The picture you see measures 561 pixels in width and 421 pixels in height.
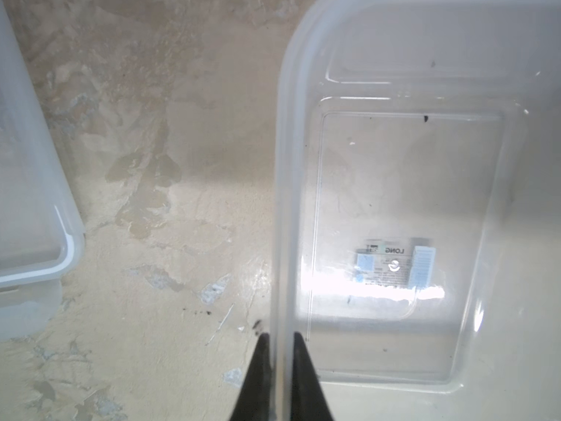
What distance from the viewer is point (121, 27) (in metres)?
0.14

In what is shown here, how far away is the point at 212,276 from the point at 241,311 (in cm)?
3.1

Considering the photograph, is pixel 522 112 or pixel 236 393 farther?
pixel 236 393

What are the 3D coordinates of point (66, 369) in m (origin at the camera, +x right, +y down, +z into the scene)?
(-0.165, 0.116, 0.195)

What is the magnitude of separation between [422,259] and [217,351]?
157mm

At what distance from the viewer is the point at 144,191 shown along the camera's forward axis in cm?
15.8

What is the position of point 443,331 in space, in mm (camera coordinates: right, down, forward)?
(113, 79, 174)

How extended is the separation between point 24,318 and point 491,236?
12.84 inches

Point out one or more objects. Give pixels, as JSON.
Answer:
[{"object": "open translucent lunch box", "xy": [286, 179]}]

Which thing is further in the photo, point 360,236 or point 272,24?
point 360,236

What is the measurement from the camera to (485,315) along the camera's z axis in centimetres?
17.0

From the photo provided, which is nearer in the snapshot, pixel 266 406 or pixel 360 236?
pixel 266 406

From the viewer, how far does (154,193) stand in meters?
0.16

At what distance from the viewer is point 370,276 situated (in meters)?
0.17

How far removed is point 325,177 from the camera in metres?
0.16

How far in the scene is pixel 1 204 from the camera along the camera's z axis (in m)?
0.15

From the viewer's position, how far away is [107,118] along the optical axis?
0.15 m

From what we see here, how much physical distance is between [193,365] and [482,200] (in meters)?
0.23
